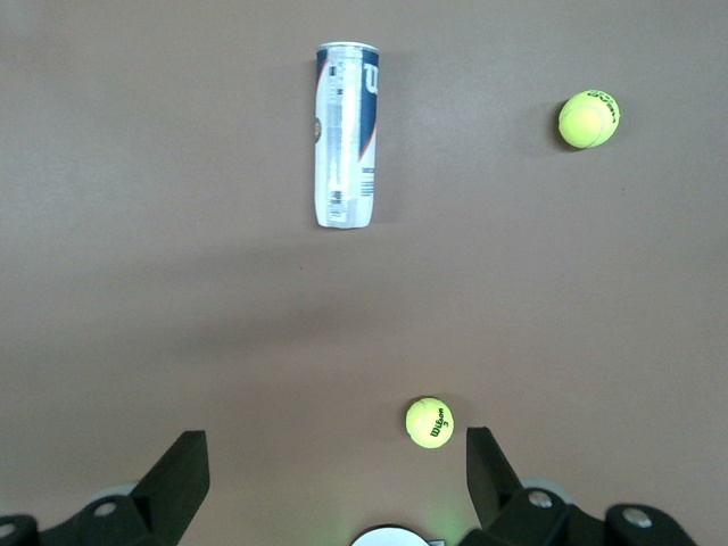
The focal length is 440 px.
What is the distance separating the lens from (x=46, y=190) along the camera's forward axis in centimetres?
60.5

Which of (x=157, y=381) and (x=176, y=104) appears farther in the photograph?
(x=157, y=381)

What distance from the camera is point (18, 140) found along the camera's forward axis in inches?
23.25

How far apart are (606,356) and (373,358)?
0.342 metres

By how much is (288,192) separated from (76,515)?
0.524m

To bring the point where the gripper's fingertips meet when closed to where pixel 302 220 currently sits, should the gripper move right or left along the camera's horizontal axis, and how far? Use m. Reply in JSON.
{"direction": "left", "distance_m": 0.078}

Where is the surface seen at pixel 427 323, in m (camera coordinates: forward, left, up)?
(0.636, -0.087, -0.070)

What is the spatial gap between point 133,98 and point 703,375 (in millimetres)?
892

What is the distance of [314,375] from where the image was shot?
66.0 centimetres

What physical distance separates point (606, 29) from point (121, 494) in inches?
26.21

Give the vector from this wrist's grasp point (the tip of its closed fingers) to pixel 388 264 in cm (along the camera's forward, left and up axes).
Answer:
(45.4, -4.1, 7.4)

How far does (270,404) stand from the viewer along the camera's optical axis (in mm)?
673

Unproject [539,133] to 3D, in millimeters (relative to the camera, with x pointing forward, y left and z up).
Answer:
(571, -226, 184)

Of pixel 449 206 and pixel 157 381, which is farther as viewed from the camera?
pixel 157 381

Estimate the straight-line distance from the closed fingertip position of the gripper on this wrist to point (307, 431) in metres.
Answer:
0.556

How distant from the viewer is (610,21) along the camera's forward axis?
538 mm

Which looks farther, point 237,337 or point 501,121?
point 237,337

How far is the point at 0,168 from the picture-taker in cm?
60.0

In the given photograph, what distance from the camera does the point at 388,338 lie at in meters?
0.643

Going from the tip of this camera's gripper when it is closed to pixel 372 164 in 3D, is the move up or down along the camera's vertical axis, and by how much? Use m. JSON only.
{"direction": "up", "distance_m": 0.193}

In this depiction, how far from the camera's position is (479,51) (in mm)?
550

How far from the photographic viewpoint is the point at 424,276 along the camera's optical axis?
0.620 m

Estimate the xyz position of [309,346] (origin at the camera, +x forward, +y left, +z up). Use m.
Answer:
(0.649, 0.084, -0.105)

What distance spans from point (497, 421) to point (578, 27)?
54.9 centimetres

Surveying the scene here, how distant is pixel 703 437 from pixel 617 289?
0.928ft
